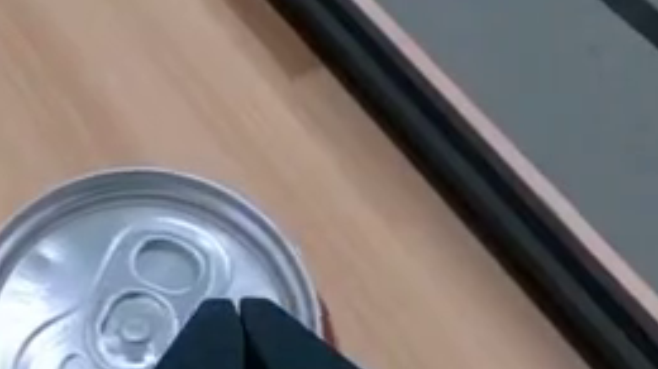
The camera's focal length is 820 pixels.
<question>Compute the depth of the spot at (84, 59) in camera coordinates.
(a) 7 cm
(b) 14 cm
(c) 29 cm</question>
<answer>c</answer>
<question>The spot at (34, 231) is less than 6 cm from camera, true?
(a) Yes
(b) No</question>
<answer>b</answer>
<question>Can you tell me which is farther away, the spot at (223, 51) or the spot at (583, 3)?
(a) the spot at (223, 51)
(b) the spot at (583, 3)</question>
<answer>b</answer>
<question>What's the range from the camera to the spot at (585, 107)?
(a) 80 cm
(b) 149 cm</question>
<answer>b</answer>
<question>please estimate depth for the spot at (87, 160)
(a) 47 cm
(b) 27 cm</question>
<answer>b</answer>
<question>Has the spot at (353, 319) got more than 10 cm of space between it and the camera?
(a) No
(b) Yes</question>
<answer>b</answer>
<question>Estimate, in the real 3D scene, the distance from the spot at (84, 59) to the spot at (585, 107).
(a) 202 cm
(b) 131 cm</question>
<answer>b</answer>
